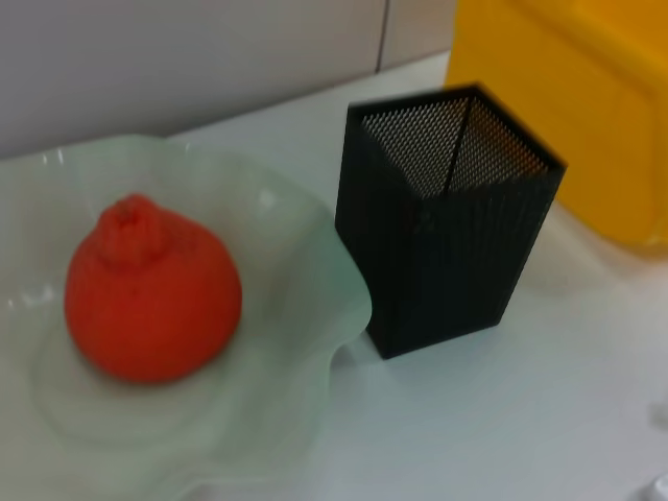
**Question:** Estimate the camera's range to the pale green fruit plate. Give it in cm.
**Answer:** Approximately 28.4 cm.

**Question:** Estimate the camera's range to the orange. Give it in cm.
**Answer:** Approximately 26.7 cm.

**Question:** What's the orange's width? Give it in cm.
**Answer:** I'd put it at 7.8 cm.

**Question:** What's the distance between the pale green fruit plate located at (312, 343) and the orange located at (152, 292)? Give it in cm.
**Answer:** The distance is about 7.3 cm.

